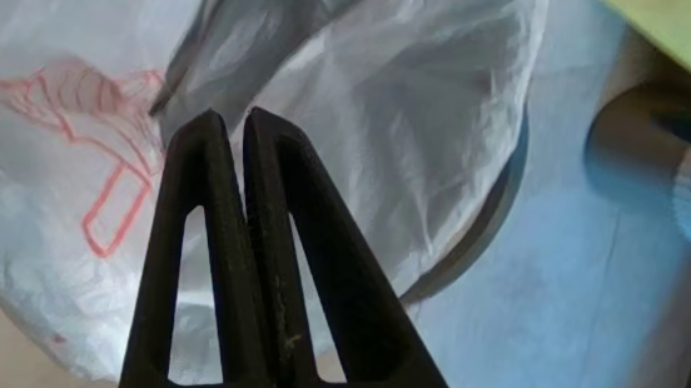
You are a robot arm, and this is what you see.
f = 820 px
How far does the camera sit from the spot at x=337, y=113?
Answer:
0.390 m
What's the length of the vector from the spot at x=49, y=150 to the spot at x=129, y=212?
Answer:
0.037 m
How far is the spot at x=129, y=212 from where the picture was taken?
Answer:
0.279 m
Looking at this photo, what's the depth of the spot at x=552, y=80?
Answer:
0.853 m
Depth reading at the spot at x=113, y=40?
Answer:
0.296 m
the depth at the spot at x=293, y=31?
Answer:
0.420 m
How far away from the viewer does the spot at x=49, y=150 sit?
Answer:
0.258 m
